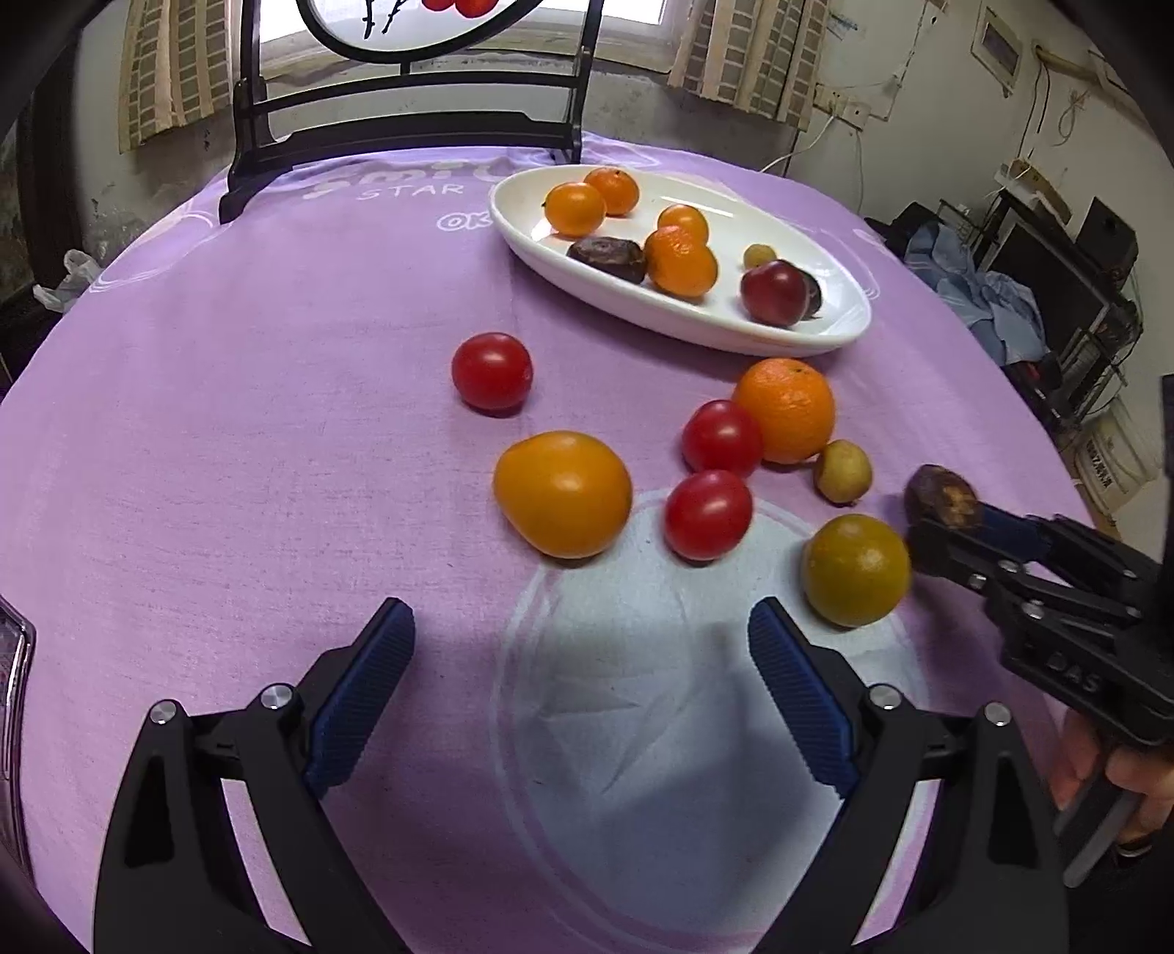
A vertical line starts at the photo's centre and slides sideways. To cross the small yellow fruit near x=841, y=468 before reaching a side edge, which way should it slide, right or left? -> right
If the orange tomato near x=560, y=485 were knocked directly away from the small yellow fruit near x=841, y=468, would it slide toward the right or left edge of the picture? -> left
